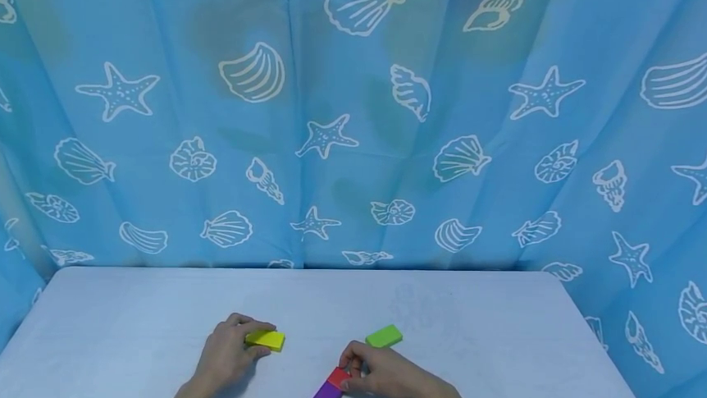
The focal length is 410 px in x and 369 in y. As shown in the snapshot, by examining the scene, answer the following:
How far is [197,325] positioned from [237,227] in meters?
0.203

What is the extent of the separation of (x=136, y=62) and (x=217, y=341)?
449 mm

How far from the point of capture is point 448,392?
0.541m

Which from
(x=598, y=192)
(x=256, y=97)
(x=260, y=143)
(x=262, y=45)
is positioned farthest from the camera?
(x=598, y=192)

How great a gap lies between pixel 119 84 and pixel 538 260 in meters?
0.864

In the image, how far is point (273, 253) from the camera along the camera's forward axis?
0.797 metres

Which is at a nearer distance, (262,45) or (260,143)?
(262,45)

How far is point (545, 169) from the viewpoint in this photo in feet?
2.359

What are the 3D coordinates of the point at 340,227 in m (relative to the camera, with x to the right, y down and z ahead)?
(-0.026, 0.059, 0.772)

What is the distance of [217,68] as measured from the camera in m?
0.530

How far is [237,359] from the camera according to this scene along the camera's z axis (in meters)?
0.586

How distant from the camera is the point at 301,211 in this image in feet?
2.362

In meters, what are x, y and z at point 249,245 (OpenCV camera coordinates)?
(-0.204, 0.099, 0.783)

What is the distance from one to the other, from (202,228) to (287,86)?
34.7 centimetres

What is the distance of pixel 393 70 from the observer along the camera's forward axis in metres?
0.561

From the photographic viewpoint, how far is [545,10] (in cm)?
54.2

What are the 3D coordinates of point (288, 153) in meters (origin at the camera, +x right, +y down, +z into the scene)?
(-0.103, -0.079, 0.628)

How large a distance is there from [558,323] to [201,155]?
69.4 cm

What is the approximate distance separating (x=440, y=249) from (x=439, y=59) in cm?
42.0

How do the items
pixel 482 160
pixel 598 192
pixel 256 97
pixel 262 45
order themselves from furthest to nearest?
pixel 598 192 → pixel 482 160 → pixel 256 97 → pixel 262 45

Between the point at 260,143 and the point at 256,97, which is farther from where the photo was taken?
the point at 260,143

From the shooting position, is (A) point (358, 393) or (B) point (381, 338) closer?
(A) point (358, 393)

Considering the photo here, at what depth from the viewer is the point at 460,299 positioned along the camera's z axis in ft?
2.615
